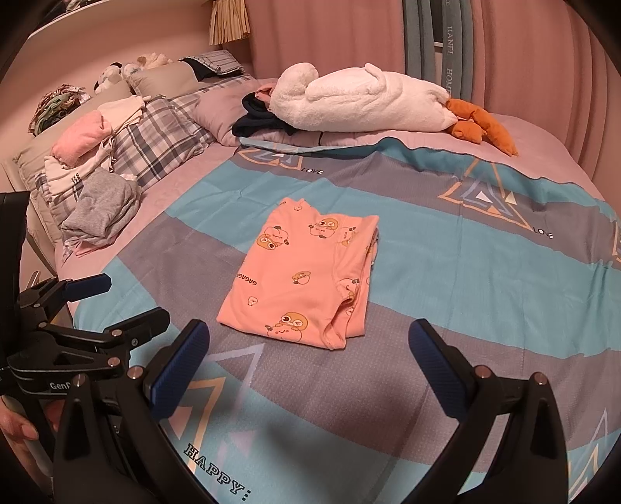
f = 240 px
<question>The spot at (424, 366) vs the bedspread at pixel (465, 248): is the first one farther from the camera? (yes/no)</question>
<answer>No</answer>
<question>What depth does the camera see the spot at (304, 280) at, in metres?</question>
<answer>0.292 metres</answer>
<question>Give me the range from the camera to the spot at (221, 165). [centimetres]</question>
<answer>61.8 centimetres</answer>
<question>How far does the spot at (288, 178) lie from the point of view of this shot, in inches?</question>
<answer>21.8 inches</answer>
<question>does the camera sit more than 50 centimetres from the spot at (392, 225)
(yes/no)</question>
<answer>No</answer>
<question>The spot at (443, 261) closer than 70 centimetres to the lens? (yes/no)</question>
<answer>Yes</answer>
